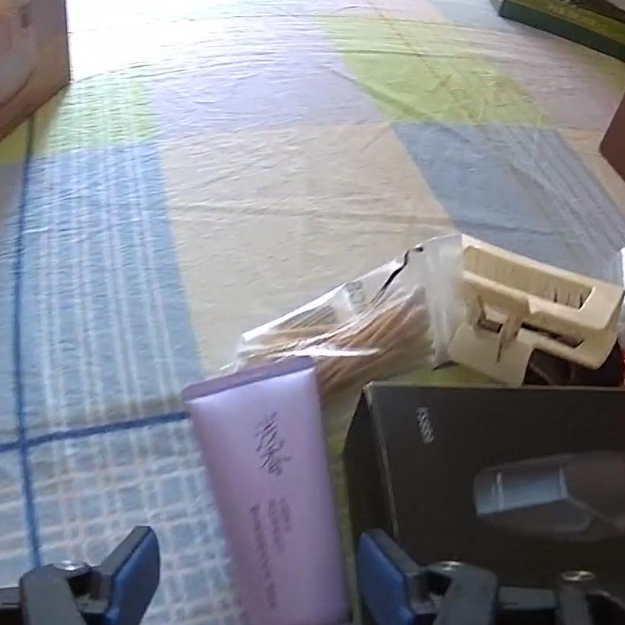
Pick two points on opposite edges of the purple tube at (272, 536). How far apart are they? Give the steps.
Real size ≈ 3.3 cm
Edge pixels: (228, 544), (336, 526)
Size in the image = √((336 − 228)² + (544 − 526)²) = 109 px
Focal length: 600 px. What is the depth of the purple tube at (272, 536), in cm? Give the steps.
Distance from the camera = focal length × real size ÷ size in the image = 600 × 3.3 ÷ 109 = 18.2 cm
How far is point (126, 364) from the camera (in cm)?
22.9
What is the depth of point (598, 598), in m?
0.082
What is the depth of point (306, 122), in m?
0.330
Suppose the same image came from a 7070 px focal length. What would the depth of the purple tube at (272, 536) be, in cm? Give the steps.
Distance from the camera = focal length × real size ÷ size in the image = 7070 × 3.3 ÷ 109 = 214.0 cm
